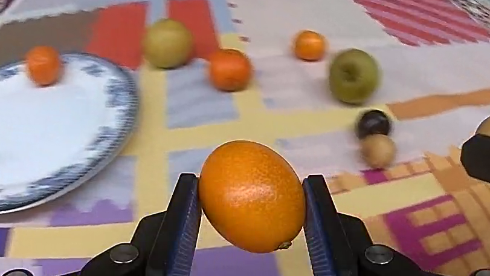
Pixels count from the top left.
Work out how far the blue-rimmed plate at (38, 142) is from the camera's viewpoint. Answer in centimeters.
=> 27.4 cm
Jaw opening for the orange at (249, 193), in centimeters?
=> 3.6 cm
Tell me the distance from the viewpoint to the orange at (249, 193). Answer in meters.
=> 0.104 m
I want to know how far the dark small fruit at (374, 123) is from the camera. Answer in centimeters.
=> 28.0 cm
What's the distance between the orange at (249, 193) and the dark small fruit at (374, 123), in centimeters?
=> 20.1 cm
